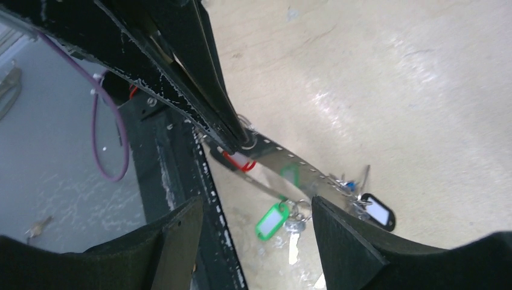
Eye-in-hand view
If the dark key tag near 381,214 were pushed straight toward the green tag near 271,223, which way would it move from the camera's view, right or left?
left

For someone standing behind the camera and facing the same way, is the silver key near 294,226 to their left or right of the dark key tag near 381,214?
left

